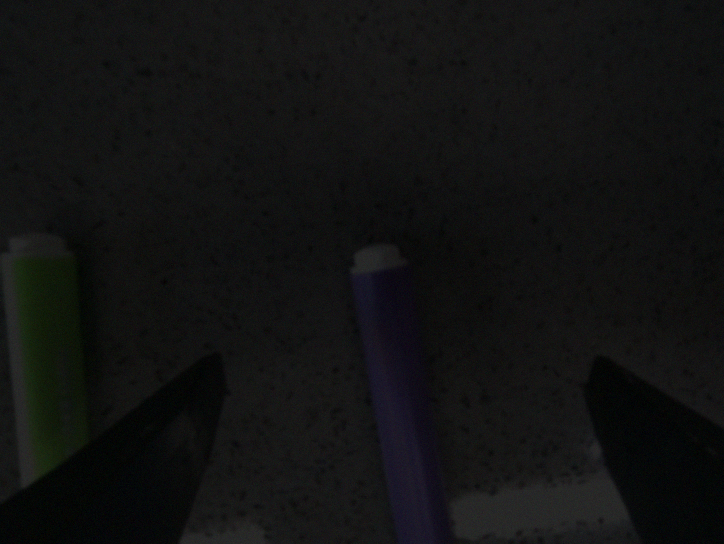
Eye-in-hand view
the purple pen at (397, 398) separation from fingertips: 18 mm.
